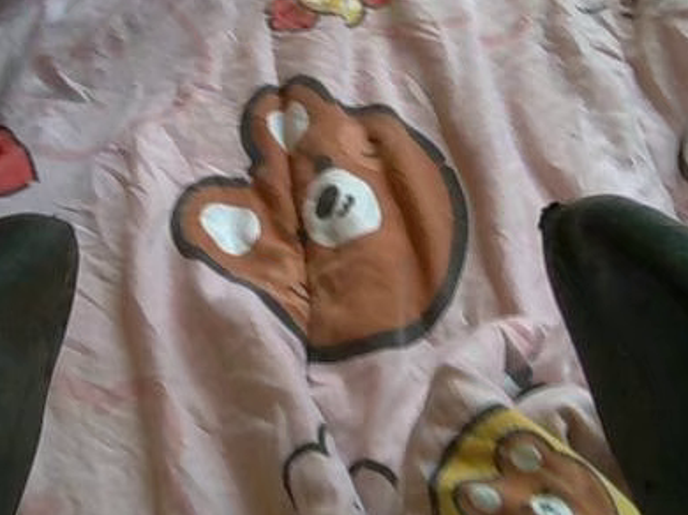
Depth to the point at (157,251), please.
42.8 cm.
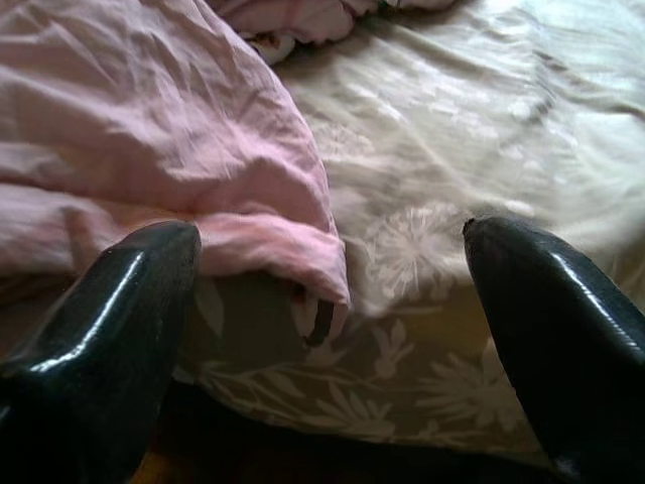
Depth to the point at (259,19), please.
37.9 cm.
